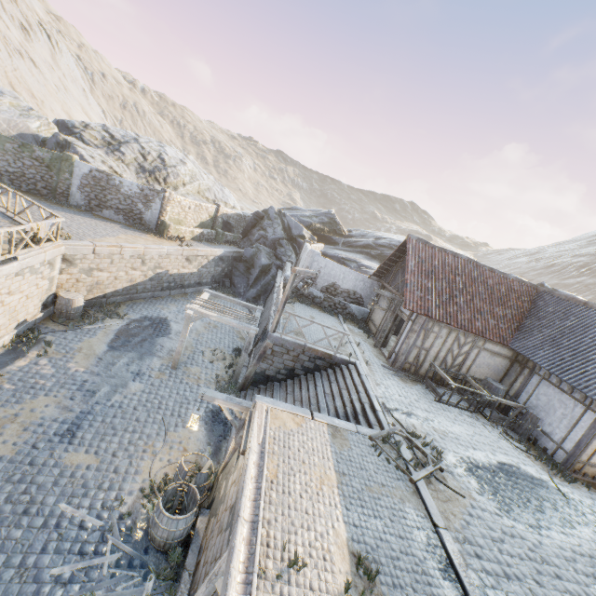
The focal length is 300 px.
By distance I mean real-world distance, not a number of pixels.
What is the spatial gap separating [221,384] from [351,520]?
9.07m

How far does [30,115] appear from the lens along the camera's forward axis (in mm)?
21828

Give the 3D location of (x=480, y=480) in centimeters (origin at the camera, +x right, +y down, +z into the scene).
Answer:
(519, 521, 849)

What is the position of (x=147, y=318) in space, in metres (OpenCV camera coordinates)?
(-8.47, 1.13, 16.78)

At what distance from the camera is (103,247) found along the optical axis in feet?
49.4

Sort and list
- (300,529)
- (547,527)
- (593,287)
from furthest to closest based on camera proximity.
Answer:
(593,287) → (547,527) → (300,529)

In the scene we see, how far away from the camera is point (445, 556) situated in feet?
19.3

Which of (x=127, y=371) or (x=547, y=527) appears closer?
(x=547, y=527)

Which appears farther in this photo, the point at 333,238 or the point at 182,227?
the point at 333,238

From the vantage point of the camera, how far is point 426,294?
13.7m

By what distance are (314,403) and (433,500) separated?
16.5ft

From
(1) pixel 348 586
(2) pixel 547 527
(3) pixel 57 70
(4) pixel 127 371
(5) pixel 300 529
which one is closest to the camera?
(1) pixel 348 586

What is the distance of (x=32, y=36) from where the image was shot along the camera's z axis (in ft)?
186

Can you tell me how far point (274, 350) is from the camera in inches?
511

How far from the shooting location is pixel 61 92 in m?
51.5

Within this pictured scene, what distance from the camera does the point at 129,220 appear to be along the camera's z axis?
21141mm

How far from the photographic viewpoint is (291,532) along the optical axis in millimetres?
5219

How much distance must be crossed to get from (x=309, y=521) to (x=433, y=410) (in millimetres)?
7889

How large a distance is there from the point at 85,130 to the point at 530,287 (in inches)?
1384

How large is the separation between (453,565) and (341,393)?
20.0 ft

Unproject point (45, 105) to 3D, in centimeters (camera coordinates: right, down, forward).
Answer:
(-3622, -2755, 4269)

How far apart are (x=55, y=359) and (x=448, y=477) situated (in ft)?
45.9

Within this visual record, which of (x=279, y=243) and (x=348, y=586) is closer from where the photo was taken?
(x=348, y=586)
